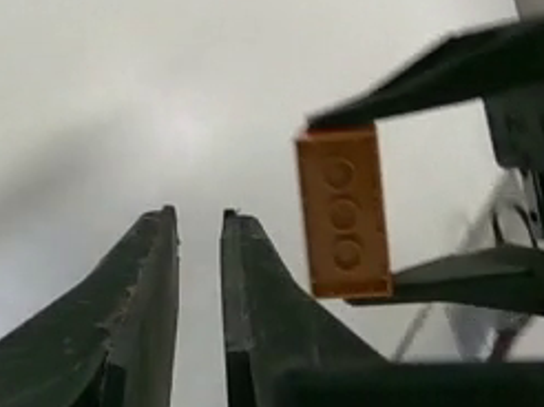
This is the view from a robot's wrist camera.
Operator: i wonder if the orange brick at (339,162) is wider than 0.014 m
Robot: yes
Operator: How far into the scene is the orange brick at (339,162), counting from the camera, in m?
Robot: Its depth is about 0.328 m.
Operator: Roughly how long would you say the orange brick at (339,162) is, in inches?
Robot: About 2.6 in.
